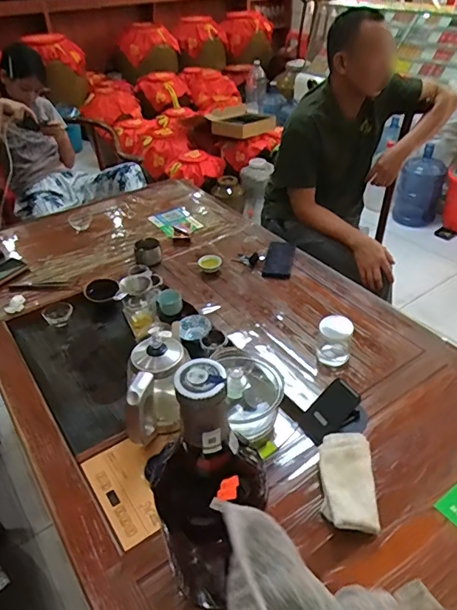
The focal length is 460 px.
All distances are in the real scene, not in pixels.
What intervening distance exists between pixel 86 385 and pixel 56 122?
148.3cm

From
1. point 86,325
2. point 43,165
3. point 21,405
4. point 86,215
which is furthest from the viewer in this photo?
point 43,165

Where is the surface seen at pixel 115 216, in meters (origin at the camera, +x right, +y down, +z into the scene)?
(-0.366, -0.287, 1.509)

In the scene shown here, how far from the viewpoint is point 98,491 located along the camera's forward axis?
0.789 metres

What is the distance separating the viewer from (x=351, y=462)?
29.34 inches

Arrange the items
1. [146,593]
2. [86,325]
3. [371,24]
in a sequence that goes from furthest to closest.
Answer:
[371,24]
[86,325]
[146,593]

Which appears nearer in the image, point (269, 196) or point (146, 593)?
point (146, 593)

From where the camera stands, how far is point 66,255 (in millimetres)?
1359

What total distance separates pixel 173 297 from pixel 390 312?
0.507 m

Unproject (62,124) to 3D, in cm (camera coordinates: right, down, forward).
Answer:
(-73.5, -79.7, 205.5)

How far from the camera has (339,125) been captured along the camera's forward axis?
1474 millimetres

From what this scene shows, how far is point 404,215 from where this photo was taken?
2.717 meters

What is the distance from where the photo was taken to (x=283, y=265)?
1224 millimetres

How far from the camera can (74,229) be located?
143.1 centimetres

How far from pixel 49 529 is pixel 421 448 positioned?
1.077 metres

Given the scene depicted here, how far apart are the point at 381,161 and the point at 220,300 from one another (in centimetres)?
79.4

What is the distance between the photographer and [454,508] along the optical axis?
710 mm

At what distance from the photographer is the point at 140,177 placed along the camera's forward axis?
1876mm

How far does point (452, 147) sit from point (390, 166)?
132.4 cm

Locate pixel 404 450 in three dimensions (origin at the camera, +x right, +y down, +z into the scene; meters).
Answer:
(0.303, 0.251, 0.801)

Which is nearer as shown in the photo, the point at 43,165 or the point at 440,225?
the point at 43,165

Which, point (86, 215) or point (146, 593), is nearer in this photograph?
point (146, 593)

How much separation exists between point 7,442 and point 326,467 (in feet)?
3.798
